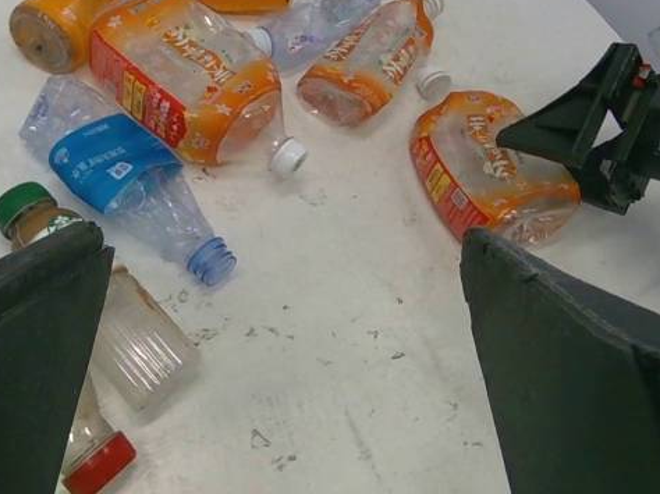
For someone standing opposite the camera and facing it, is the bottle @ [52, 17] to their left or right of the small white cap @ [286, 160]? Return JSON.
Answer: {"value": "right"}
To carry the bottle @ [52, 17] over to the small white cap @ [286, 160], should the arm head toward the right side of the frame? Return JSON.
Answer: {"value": "yes"}
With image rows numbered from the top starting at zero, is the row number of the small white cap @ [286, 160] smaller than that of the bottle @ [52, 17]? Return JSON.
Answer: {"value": "no"}
